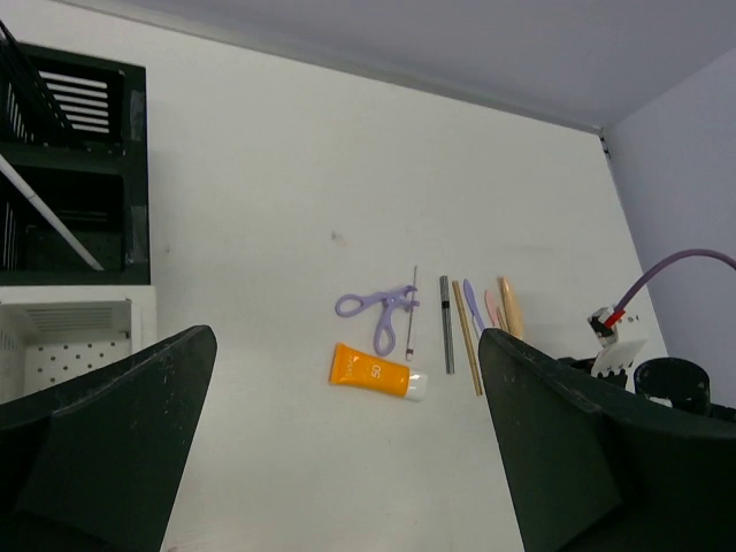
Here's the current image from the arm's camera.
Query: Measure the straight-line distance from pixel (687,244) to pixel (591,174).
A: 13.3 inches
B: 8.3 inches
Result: B
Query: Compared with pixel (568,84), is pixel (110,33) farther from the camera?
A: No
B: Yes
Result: A
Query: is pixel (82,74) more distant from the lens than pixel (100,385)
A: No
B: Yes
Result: B
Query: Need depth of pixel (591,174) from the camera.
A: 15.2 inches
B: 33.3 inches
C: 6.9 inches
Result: B
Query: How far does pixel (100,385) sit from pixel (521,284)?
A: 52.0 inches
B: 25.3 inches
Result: B
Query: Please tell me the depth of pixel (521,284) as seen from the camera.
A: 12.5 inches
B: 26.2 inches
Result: B
